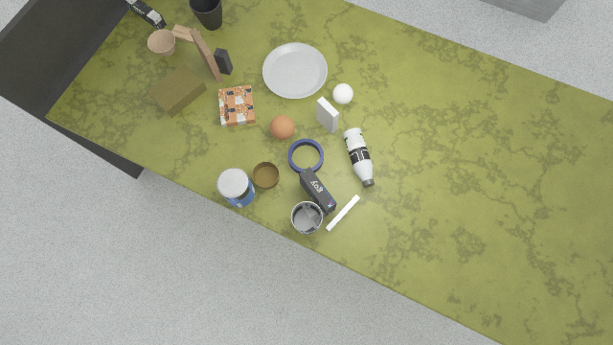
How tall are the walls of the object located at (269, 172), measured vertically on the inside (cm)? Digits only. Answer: 3.0
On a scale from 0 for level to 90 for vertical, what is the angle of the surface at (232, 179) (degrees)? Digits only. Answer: 0
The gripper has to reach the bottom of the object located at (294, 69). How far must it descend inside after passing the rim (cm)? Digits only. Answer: 1.4
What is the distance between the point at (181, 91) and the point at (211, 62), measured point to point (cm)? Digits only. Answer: 11.9
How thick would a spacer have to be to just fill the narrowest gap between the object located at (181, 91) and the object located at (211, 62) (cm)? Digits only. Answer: 3.4
